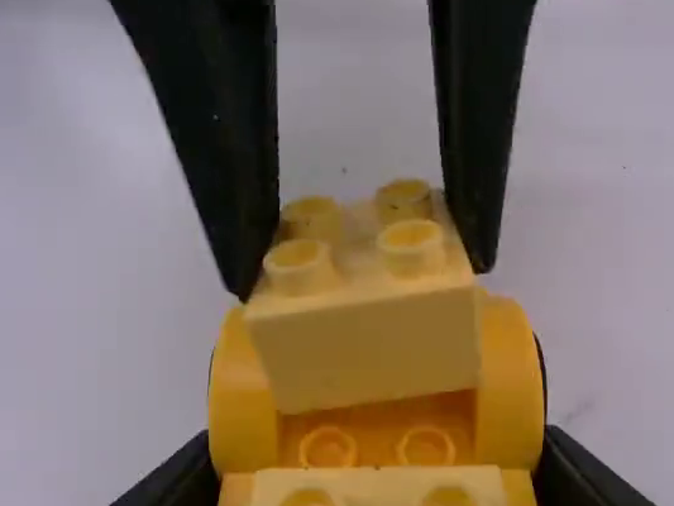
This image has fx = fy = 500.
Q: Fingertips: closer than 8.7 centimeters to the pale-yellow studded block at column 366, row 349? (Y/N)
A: Y
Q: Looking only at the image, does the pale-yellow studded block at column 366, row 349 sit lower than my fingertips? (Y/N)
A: N
